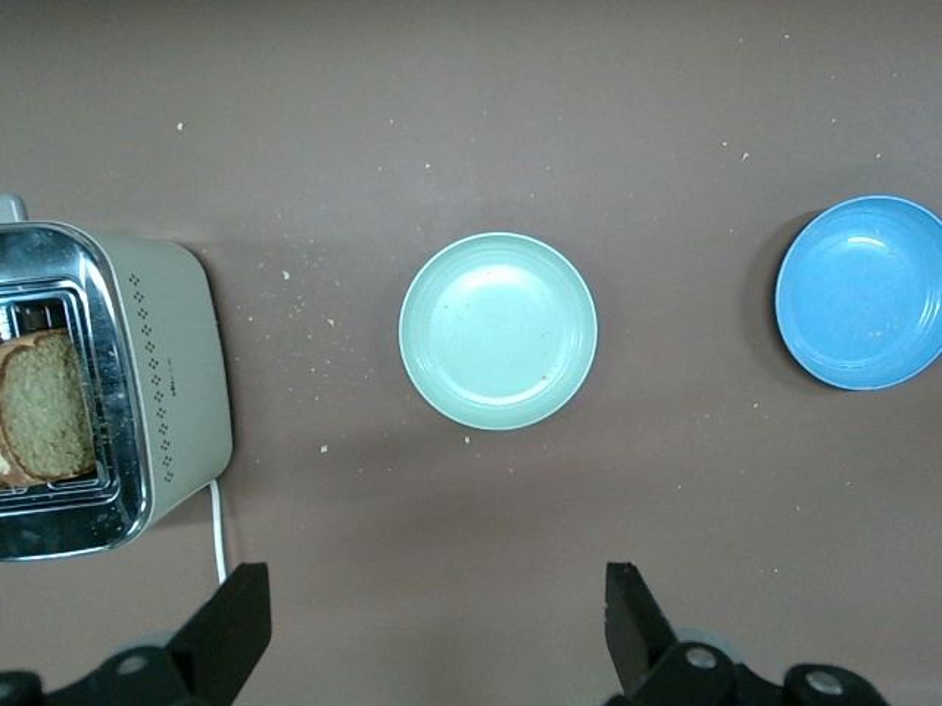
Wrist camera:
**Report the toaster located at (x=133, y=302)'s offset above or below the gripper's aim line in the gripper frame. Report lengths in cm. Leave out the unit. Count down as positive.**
-8

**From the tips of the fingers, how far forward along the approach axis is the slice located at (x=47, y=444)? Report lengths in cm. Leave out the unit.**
25

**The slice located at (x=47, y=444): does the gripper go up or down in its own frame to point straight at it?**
down

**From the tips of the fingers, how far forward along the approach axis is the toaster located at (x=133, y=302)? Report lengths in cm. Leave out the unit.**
27

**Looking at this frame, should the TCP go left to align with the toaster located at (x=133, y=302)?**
Yes.

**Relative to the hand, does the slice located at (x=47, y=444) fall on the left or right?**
left

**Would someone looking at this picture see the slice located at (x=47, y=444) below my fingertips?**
No.

